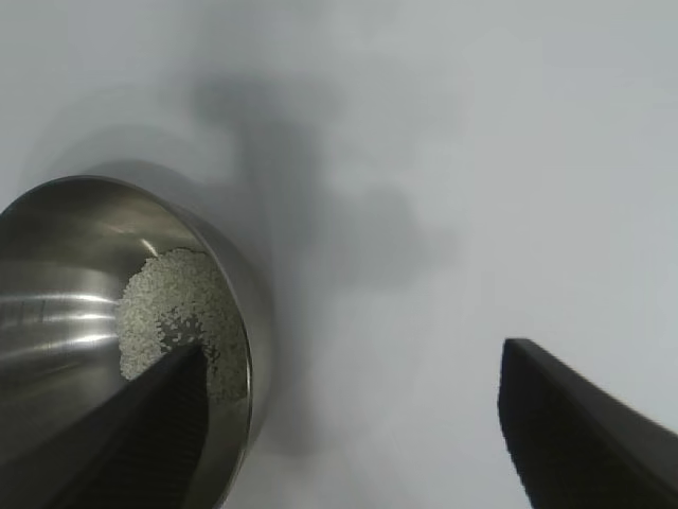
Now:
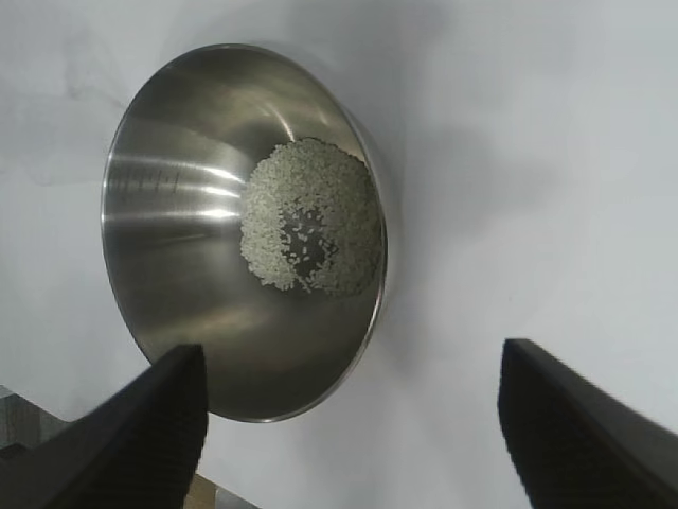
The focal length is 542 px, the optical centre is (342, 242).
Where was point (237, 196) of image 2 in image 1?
[110, 317]
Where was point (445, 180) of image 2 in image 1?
[311, 273]
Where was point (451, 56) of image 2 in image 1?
[299, 161]
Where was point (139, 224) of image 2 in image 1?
[3, 364]
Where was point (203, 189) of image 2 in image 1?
[73, 316]
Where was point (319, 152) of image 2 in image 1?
[189, 261]
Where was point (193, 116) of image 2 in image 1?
[51, 247]
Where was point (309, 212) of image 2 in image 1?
[187, 321]
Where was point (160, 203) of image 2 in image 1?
[26, 338]
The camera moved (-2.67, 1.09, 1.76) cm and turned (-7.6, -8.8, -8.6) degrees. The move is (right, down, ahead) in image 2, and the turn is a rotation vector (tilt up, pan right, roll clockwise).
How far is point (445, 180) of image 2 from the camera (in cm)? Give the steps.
Match in image 1: (311, 273)
Lens distortion: small
Corrected for the turn = (311, 273) rotated by (7.6, 8.8, 8.6) degrees = (395, 202)
Shift in x = 395 - 445 = -50 px
Pixels from centre = 395 - 342 = 53 px
Depth = (focal length · move right - pixels from centre · move ahead) / shift = (542 · (-2.67) - 53 · 1.76) / (-50) = (-1447.14 - 93.28) / (-50) = -1540.42 / (-50) = 30.8 cm
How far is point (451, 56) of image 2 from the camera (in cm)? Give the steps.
Match in image 1: (299, 161)
Lens distortion: small
Corrected for the turn = (299, 161) rotated by (7.6, 8.8, 8.6) degrees = (401, 86)
Shift in x = 401 - 451 = -50 px
Pixels from centre = 401 - 342 = 59 px
Depth = (focal length · move right - pixels from centre · move ahead) / shift = (542 · (-2.67) - 59 · 1.76) / (-50) = (-1447.14 - 103.84) / (-50) = -1550.98 / (-50) = 31.0 cm
